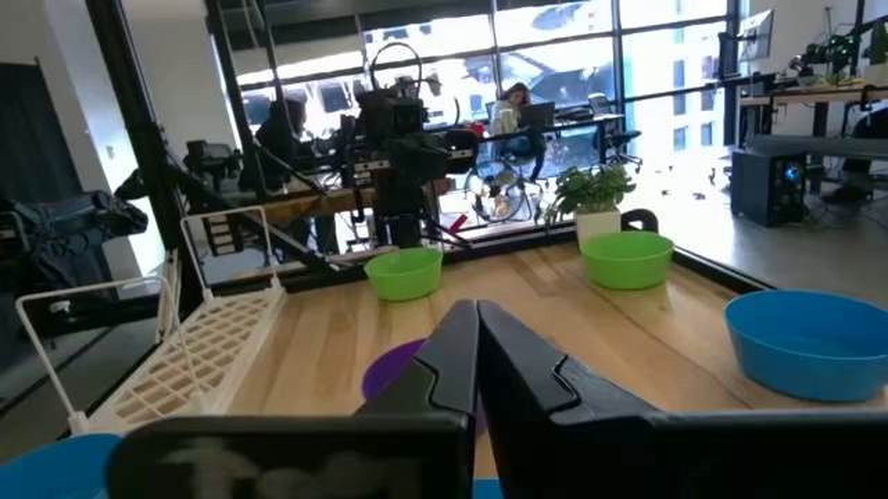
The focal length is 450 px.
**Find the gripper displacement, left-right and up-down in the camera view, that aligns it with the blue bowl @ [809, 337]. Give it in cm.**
32.0 centimeters to the right, 16.1 centimeters down.

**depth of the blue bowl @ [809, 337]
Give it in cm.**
Approximately 40.2 centimeters.

